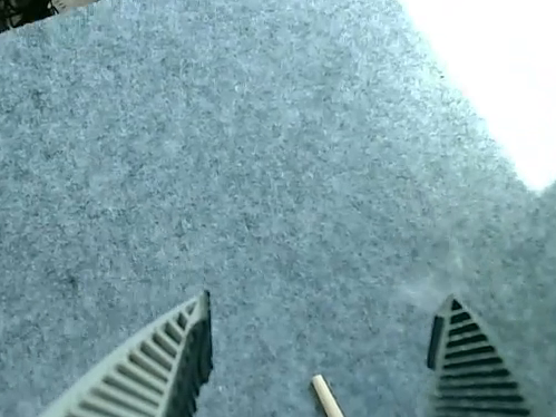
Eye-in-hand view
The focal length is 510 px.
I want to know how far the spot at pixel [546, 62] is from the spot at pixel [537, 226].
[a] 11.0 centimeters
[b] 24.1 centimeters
a

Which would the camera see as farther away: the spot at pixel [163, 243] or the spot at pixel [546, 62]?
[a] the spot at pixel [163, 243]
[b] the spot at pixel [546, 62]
b

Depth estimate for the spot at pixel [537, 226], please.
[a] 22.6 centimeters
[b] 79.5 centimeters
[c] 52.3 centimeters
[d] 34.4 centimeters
a

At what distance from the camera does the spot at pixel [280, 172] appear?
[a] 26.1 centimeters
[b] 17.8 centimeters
a

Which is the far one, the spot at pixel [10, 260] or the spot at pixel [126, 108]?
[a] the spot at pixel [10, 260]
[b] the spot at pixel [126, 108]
b

